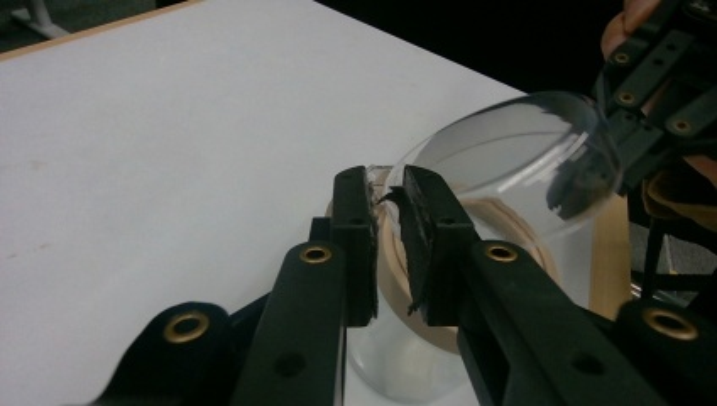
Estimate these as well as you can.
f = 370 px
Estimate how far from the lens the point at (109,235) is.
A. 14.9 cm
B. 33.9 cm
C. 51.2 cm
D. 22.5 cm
D.
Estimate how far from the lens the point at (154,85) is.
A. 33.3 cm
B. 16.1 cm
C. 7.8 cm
A.
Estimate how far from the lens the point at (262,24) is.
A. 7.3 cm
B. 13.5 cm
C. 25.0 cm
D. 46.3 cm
D.
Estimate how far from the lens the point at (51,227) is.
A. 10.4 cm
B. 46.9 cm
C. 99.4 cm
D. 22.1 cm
D.
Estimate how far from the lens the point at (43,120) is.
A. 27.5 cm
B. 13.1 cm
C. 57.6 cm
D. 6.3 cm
A.
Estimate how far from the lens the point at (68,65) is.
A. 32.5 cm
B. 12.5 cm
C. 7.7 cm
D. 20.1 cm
A.
